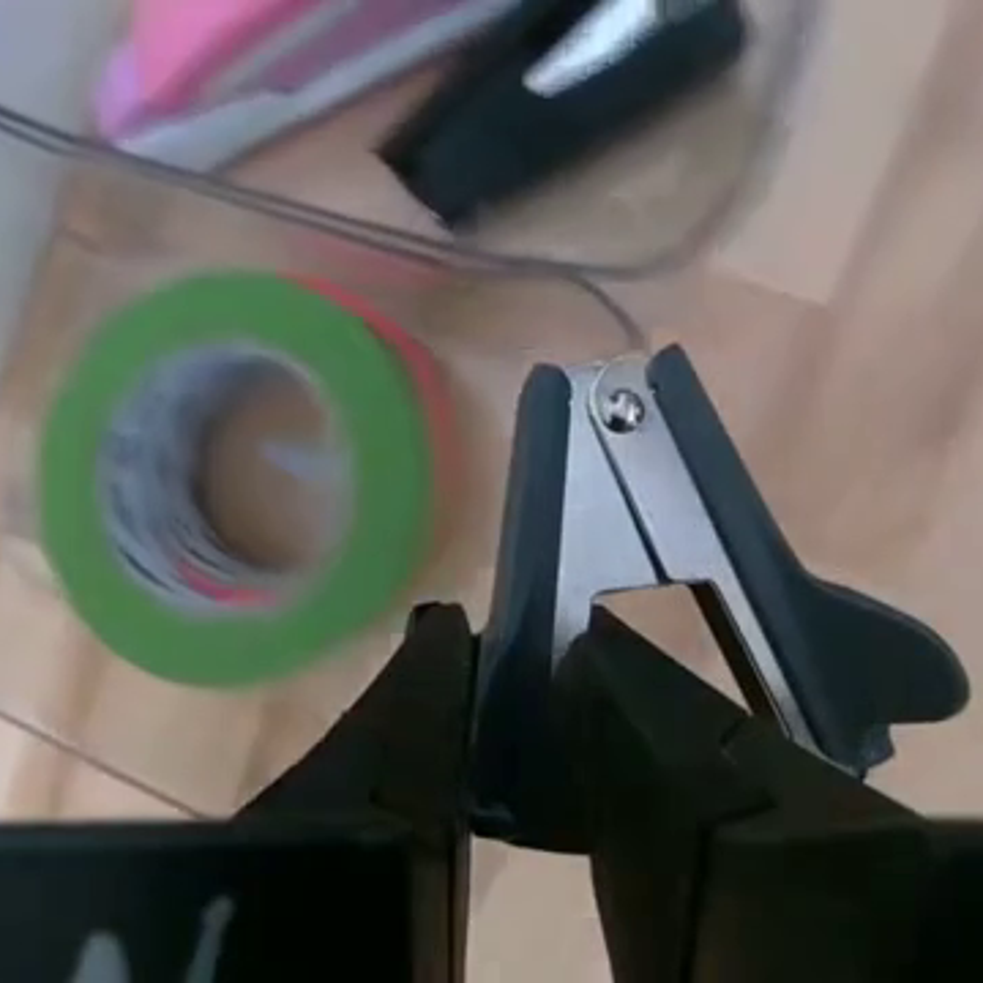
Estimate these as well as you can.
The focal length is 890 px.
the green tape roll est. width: 4.9 inches
